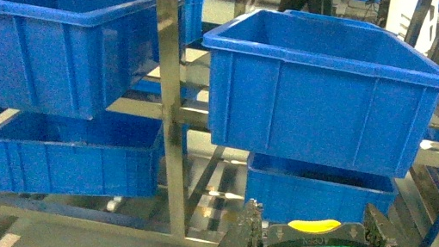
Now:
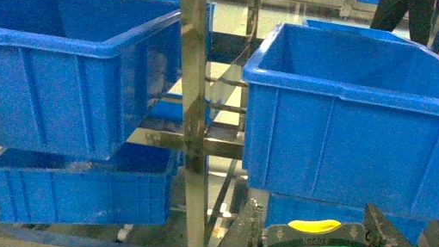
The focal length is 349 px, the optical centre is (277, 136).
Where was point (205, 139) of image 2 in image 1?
[181, 109]
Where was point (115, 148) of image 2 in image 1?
[98, 109]
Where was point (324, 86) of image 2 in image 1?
[271, 50]
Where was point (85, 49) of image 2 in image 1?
[69, 18]
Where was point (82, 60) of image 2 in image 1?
[67, 28]
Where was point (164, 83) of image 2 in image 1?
[148, 60]
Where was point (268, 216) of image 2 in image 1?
[247, 190]
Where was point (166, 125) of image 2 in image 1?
[147, 96]
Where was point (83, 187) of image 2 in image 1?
[75, 159]
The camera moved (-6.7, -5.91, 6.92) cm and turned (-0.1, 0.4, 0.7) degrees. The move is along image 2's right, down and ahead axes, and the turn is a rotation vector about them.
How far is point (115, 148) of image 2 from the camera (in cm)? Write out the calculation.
Match in image 1: (98, 109)
Lens distortion: small
Without the rotation = (98, 109) rotated by (0.1, -0.4, -0.7) degrees = (95, 111)
Shift in y = 111 - 148 = -37 px
Pixels from centre = 111 - 136 = -25 px
Depth = (focal length * move down - pixels from centre * move ahead) / shift = (349 * (-5.91) - (-25) * 6.92) / (-37) = (-2062.59 - (-173)) / (-37) = -1889.59 / (-37) = 51.1 cm
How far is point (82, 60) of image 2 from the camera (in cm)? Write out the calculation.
Match in image 1: (67, 28)
Lens distortion: small
Without the rotation = (67, 28) rotated by (0.1, -0.4, -0.7) degrees = (62, 29)
Shift in y = 29 - 60 = -31 px
Pixels from centre = 29 - 136 = -107 px
Depth = (focal length * move down - pixels from centre * move ahead) / shift = (349 * (-5.91) - (-107) * 6.92) / (-31) = (-2062.59 - (-740.44)) / (-31) = -1322.15 / (-31) = 42.7 cm
